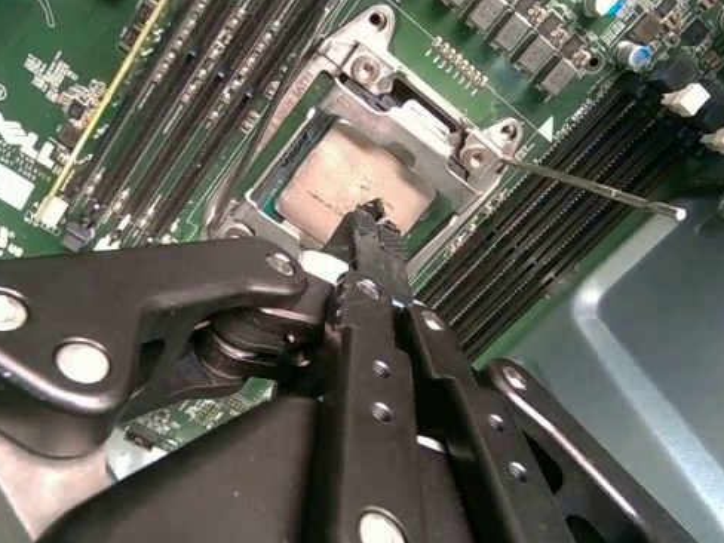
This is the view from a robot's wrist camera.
<question>Depth of the silver cover at <439, 117> from the viewer (centimeters)?</question>
<answer>18.9 centimetres</answer>
<question>depth from camera for point <413, 223>
(in centimeters)</question>
<answer>20.2 centimetres</answer>
<question>For point <579, 113> and point <447, 383>, which is farther from the camera?</question>
<answer>point <579, 113></answer>
<question>Find the distance between point <706, 48> and the camera. (in centimeters)</question>
<answer>19.0 centimetres</answer>
